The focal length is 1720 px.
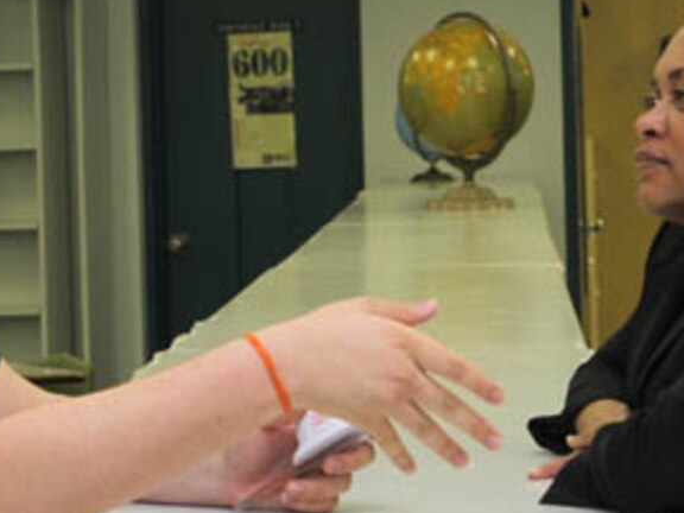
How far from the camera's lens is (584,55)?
7904mm

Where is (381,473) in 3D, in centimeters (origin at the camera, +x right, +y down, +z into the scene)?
(4, 19, 154)

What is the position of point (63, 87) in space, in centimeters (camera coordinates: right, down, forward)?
(-132, -80, 812)

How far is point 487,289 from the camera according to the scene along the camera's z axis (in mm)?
2892

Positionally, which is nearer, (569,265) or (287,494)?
(287,494)

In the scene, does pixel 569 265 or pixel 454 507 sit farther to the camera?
pixel 569 265

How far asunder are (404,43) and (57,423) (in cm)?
670

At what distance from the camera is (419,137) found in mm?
4794

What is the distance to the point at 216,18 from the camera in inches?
320

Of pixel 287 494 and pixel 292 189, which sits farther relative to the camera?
pixel 292 189

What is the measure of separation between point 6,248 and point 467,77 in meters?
4.02

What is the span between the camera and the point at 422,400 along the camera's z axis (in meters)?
1.25

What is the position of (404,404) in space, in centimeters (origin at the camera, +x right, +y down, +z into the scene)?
(4, 11, 124)

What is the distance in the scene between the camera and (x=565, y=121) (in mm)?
7793

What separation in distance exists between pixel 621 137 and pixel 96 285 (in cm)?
255

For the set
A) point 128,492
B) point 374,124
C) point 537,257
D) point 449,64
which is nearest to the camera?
point 128,492

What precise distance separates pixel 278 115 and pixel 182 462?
6.88 meters

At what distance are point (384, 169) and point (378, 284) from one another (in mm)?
4903

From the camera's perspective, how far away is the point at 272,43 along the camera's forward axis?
26.5 feet

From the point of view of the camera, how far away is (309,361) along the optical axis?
124 centimetres

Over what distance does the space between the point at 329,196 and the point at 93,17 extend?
54.4 inches

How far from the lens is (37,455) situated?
1.23m

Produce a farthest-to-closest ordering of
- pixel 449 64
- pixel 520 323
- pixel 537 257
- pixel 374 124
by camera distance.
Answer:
1. pixel 374 124
2. pixel 449 64
3. pixel 537 257
4. pixel 520 323
